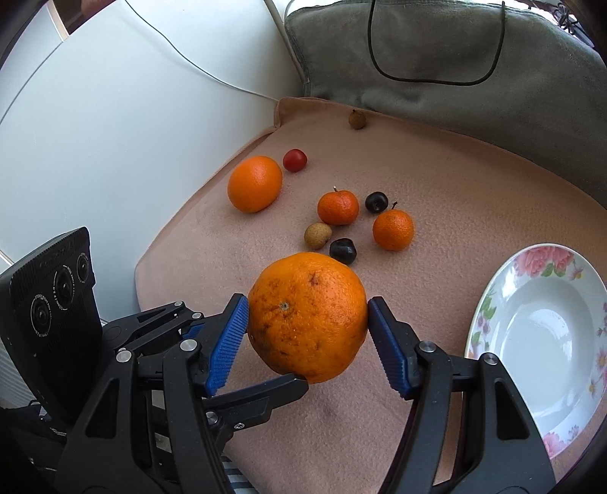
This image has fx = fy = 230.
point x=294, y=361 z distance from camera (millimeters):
101
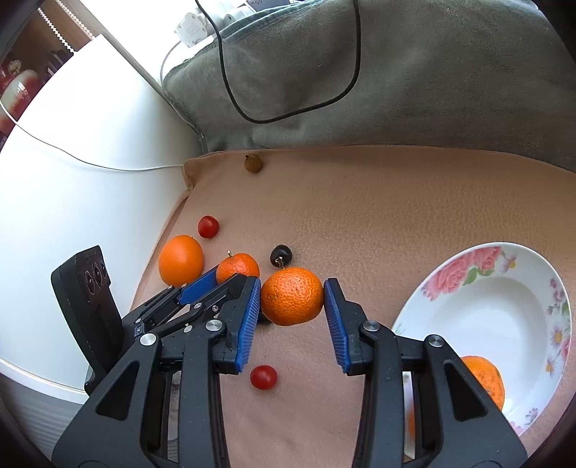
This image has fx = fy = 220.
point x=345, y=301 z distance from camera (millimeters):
96
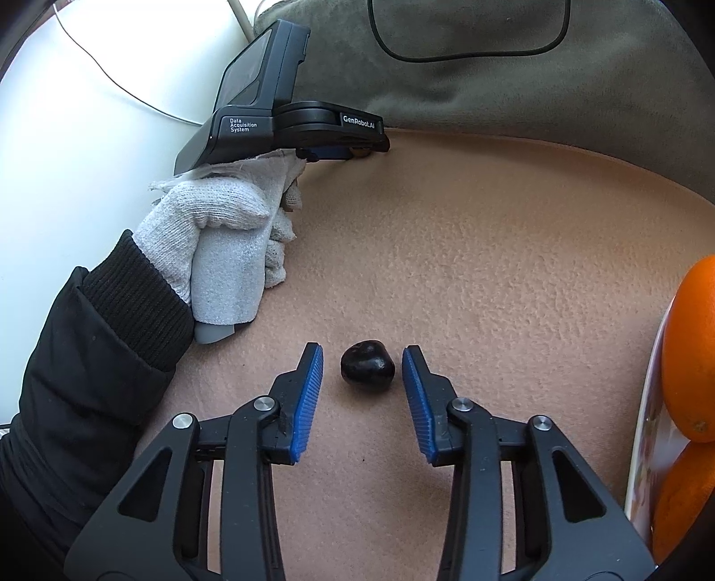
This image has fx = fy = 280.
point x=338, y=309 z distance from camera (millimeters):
159
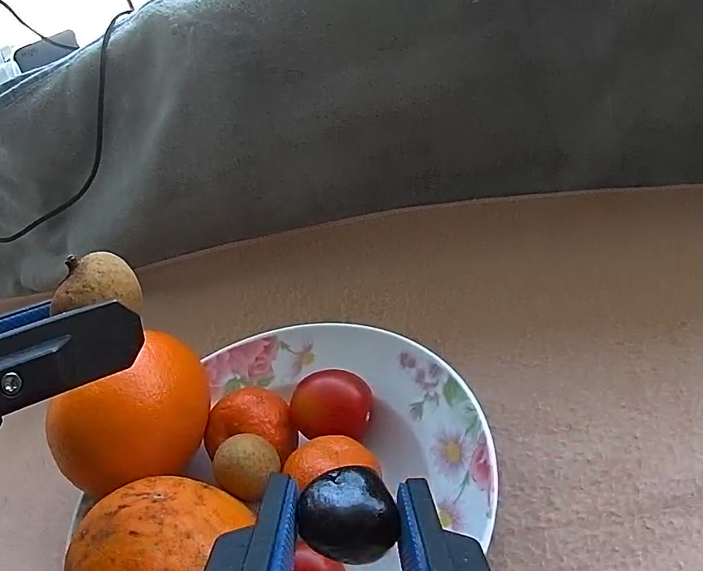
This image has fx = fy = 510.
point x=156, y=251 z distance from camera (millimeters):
358
